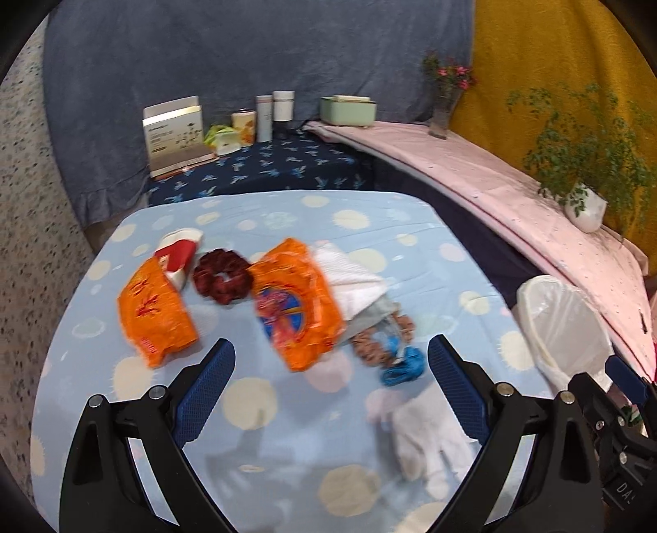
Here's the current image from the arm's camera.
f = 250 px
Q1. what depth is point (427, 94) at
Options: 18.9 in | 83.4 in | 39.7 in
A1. 39.7 in

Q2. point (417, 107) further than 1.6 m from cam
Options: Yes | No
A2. No

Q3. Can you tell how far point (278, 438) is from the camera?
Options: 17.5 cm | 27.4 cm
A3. 17.5 cm

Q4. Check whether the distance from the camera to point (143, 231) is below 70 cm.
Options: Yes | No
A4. Yes

